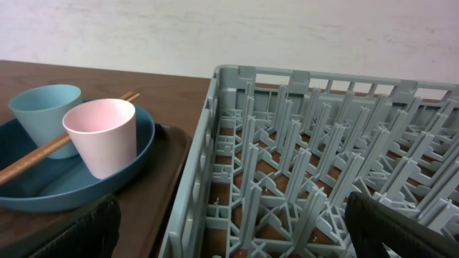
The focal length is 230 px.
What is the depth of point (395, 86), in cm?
39.9
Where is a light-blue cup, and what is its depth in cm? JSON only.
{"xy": [53, 99], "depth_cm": 32.1}
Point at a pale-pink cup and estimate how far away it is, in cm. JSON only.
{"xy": [99, 122], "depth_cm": 29.9}
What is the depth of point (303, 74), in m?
0.389
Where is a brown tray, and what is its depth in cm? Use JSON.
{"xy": [145, 197], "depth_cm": 28.1}
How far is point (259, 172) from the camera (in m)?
0.300
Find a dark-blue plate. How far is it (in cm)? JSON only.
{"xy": [56, 186], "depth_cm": 28.1}
